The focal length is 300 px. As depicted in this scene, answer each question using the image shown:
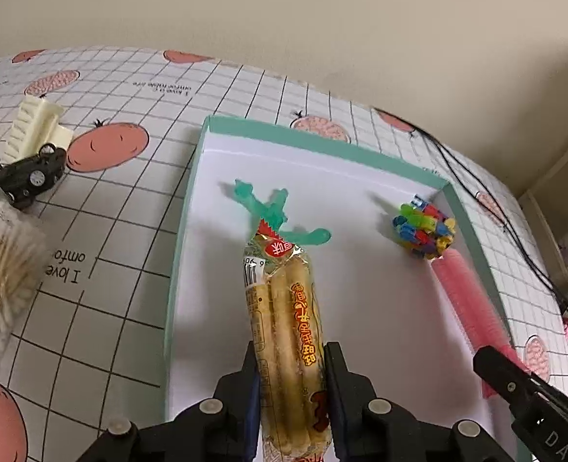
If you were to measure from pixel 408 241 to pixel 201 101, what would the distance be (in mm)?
229

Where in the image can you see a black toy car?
(22,179)

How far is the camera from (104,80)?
0.260 metres

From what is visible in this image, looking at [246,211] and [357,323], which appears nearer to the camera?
[357,323]

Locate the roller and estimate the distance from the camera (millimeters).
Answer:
(467, 305), 164 millimeters

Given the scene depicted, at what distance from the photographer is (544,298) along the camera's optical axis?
0.901 feet

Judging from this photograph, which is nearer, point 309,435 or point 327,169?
point 309,435

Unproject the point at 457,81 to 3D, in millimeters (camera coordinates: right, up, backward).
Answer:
(259, 240, -361)

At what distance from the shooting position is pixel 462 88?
0.366 meters

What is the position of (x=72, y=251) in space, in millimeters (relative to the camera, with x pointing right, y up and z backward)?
(-125, -7, -144)

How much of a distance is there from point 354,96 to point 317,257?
0.325 meters

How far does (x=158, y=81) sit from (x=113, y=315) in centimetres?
25.8

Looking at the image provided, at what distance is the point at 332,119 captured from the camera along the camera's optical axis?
0.318 m

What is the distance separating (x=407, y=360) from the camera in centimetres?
16.3

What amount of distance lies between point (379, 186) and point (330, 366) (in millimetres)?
200

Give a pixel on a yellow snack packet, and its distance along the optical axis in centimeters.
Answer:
(286, 324), 10.0 centimeters

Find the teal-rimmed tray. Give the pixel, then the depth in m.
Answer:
[182,231], 0.143 m

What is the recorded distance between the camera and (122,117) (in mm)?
226

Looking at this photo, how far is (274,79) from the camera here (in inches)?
13.60

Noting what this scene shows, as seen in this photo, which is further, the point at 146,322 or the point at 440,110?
the point at 440,110

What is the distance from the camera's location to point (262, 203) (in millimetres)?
192
